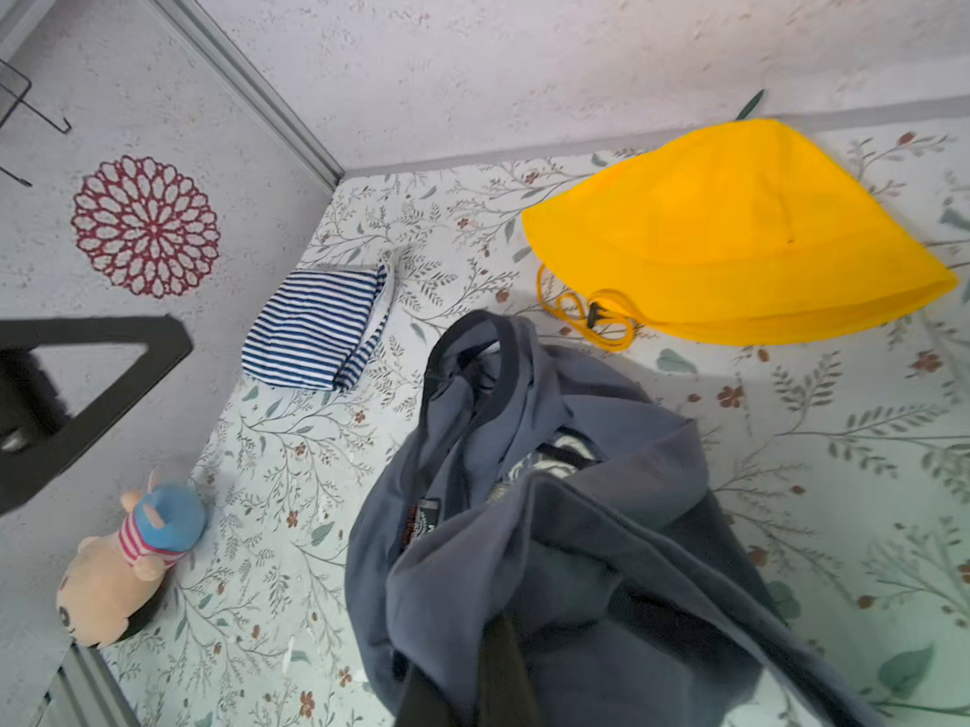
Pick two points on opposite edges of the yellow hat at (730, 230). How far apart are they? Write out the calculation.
Actual size ≈ 18.9 cm
Edge pixels: (689, 134), (778, 343)
Size in the image = √((778 - 689)² + (343 - 134)²) = 227 px
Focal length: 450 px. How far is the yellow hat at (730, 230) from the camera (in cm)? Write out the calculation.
Distance = focal length · actual size / size in the image = 450 · 18.9 / 227 = 37.5 cm
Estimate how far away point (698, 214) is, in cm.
36.5
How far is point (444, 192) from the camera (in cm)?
58.1
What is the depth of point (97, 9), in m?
0.512
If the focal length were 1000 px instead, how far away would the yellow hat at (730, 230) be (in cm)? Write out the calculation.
Distance = focal length · actual size / size in the image = 1000 · 18.9 / 227 = 83.3 cm
